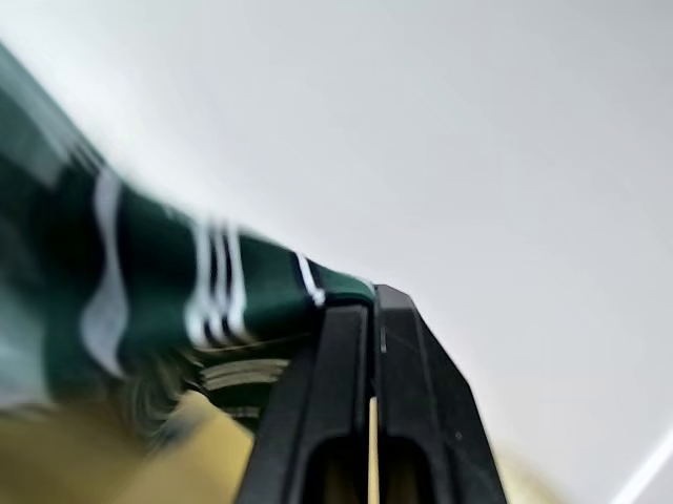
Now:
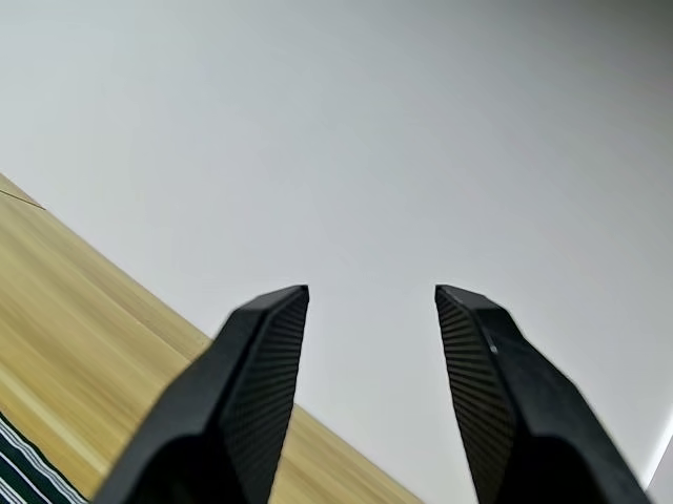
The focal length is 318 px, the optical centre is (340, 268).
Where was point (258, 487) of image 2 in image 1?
on the gripper
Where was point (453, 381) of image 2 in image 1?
on the gripper
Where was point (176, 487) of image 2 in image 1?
on the gripper
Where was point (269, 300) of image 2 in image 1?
on the gripper
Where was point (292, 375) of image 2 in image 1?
on the gripper
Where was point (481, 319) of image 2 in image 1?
on the gripper
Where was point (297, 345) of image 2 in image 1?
on the gripper
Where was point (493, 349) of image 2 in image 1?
on the gripper
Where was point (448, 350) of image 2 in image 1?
on the gripper
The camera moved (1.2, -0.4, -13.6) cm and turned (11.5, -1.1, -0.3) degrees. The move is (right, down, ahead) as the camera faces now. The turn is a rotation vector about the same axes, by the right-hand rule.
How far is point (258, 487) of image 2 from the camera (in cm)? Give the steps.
Same point in image 1: it moves with the camera, so can't triangulate
Estimated depth ≈ 6.6 cm
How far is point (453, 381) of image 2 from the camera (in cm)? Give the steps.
Same point in image 1: it moves with the camera, so can't triangulate
Estimated depth ≈ 8.2 cm
